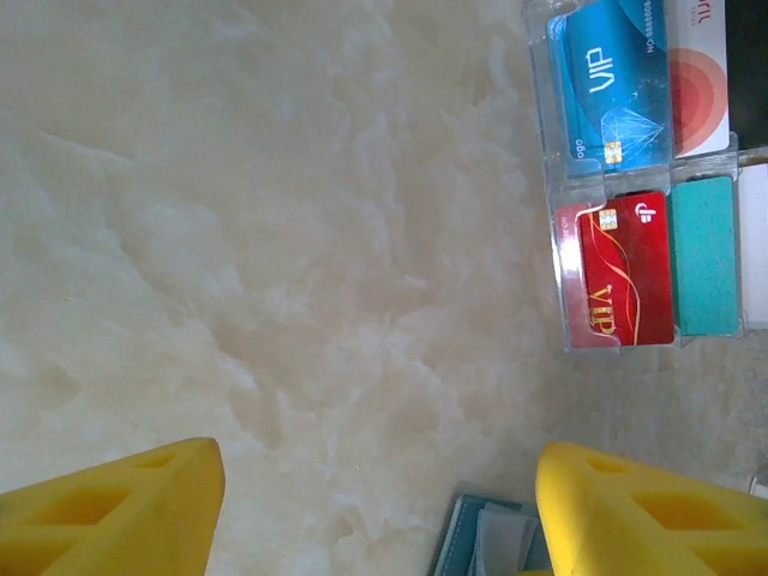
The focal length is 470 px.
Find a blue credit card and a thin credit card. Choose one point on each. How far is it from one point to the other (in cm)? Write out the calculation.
Blue credit card: pixel (609, 45), depth ≈ 23.6 cm
Thin credit card: pixel (625, 237), depth ≈ 25.4 cm
Offset across the image ≈ 9.7 cm
Depth offset = 25.4 − 23.6 = 1.8 cm
Straight-line distance = √(offset across the image² + depth offset²) = √(9.7² + 1.8²) = 9.9 cm
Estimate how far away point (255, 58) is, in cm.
16.1
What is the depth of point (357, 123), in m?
0.188
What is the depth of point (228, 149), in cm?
15.8
